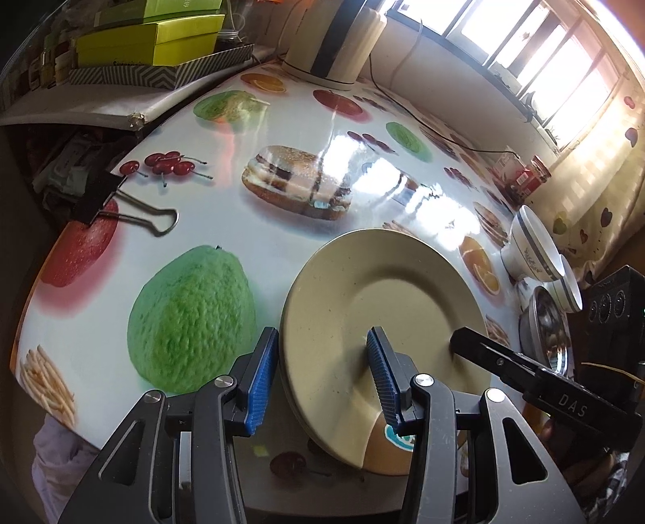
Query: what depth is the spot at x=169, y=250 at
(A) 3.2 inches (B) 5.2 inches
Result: (B)
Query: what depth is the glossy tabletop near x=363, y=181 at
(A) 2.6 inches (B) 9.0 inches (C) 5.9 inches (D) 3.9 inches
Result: (B)
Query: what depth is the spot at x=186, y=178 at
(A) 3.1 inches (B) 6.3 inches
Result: (B)
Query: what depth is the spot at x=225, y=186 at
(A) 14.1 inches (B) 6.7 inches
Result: (B)
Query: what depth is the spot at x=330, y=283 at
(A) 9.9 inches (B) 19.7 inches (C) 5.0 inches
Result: (C)
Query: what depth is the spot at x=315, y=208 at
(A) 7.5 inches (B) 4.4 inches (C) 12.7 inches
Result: (A)
